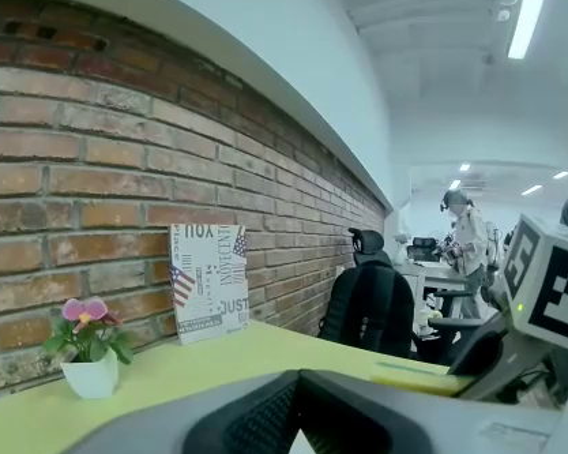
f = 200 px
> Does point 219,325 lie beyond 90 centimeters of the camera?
Nope
